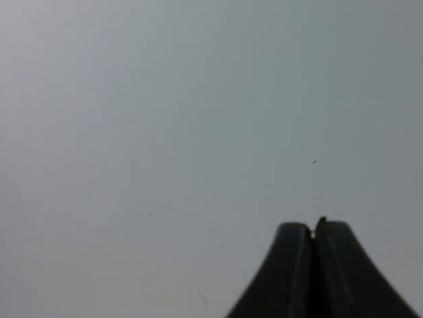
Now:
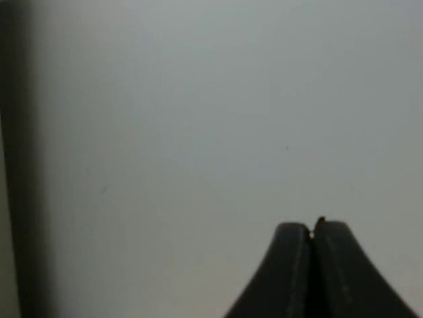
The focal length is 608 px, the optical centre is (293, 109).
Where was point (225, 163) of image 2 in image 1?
[94, 243]
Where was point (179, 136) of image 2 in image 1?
[41, 223]
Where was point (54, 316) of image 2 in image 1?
out of view
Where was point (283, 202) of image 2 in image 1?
[158, 272]
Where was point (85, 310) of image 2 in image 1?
out of view
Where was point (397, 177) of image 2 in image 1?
[262, 230]
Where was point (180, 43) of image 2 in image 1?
[30, 128]
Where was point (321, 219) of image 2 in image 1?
on the gripper
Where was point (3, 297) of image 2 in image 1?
out of view
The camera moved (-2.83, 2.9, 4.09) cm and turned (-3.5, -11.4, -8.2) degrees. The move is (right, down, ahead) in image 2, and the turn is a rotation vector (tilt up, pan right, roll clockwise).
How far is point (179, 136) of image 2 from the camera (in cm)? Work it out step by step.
In image 1: (41, 223)
Lens distortion: small
With the camera's turn undone = (41, 223) rotated by (3.5, 11.4, 8.2) degrees = (165, 153)
Disparity in y = 153 - 136 = 17 px
Pixels from centre = 153 - 109 = 44 px
Depth = (focal length * move down - pixels from centre * move ahead) / disparity = (608 * 2.9 - 44 * 4.09) / 17 = (1763.2 - 179.96) / 17 = 1583.24 / 17 = 93.1 cm
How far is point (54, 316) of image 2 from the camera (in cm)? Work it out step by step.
In image 1: out of view, so can't triangulate
Depth by eye ~ 120.0 cm
